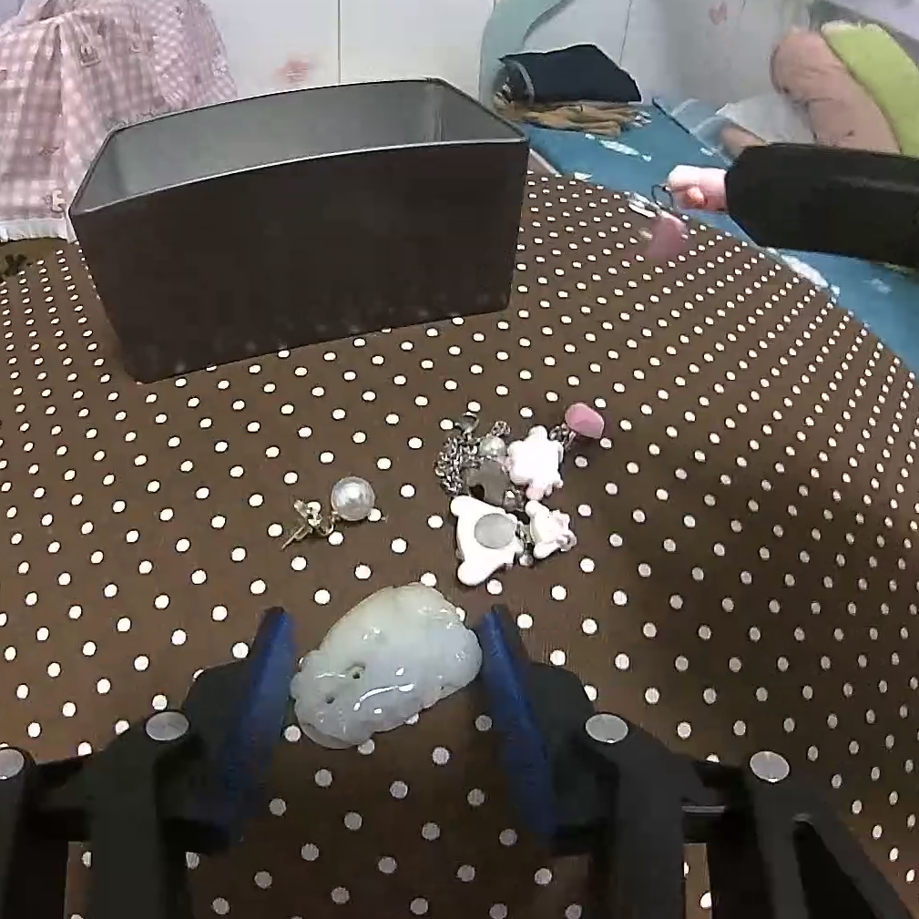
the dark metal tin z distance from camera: 0.155 meters
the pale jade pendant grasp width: 0.028 meters
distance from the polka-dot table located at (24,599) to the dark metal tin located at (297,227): 0.136 meters
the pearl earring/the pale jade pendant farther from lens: the pearl earring
